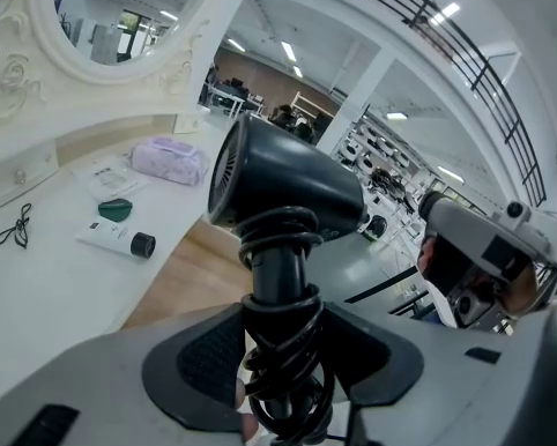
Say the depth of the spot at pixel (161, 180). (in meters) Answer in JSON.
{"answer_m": 0.336}
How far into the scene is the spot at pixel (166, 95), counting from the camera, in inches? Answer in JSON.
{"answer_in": 18.8}
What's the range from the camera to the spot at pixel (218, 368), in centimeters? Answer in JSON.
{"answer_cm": 7.3}
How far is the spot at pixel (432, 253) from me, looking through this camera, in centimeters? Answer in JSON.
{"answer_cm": 12.8}
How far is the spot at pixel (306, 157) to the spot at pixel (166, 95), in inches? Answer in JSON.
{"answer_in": 27.8}
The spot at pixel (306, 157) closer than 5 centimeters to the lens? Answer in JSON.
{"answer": false}
